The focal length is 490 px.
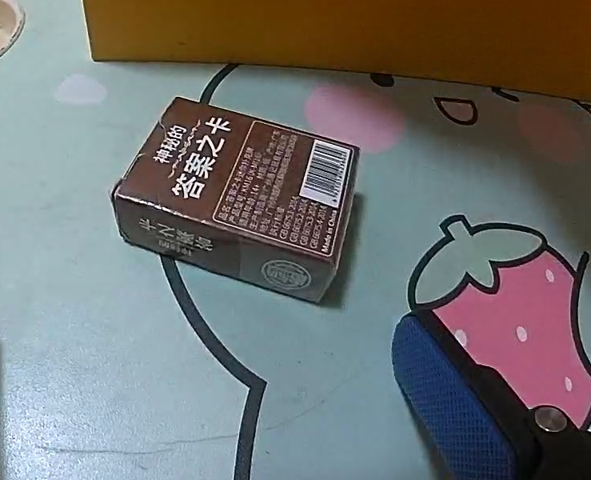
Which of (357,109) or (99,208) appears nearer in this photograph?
(99,208)

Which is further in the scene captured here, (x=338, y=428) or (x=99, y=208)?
(x=99, y=208)

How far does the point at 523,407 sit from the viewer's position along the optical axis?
3.07 inches

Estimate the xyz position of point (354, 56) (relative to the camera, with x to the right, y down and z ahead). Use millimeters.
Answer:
(24, -68, 177)

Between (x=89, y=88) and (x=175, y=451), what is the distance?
12.4 cm

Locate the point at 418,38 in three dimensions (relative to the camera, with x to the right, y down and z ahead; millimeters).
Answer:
(49, -73, 171)

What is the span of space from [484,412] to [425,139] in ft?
0.369

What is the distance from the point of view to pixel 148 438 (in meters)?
0.101

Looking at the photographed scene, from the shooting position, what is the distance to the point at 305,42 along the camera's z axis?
169mm

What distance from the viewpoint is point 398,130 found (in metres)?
0.170

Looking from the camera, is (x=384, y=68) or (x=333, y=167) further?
(x=384, y=68)

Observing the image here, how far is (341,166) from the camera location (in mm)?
128

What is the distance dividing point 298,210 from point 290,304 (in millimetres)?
25

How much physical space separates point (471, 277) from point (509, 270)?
0.016 meters

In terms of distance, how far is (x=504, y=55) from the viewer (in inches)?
7.19

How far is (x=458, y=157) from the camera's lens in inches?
6.63

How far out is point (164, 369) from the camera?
110mm

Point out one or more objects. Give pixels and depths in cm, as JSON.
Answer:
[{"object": "brown carton", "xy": [237, 210], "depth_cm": 11.4}, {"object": "orange box", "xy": [348, 12], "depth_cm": 15.9}]
